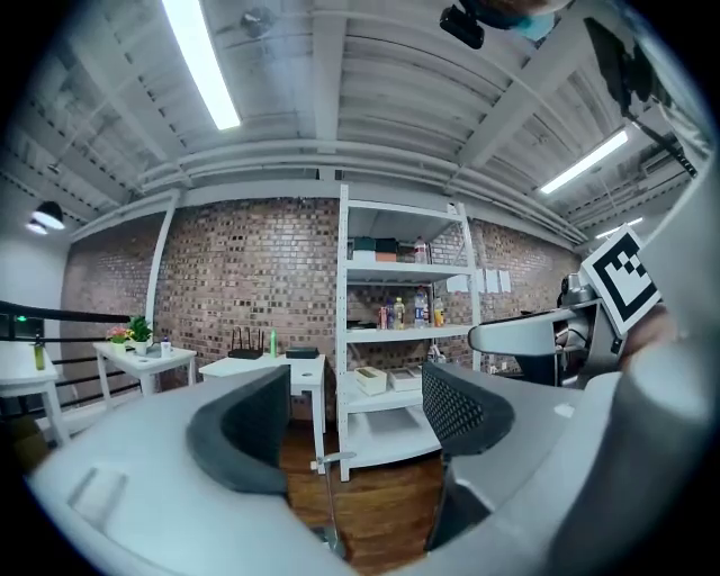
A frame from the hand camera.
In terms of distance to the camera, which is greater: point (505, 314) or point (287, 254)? point (505, 314)
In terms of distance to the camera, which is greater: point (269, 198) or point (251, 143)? point (269, 198)
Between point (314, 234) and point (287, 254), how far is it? 0.34 meters
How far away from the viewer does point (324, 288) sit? 1.57 meters
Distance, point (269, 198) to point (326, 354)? 1.75 meters
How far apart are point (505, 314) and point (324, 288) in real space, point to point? 2.34 meters
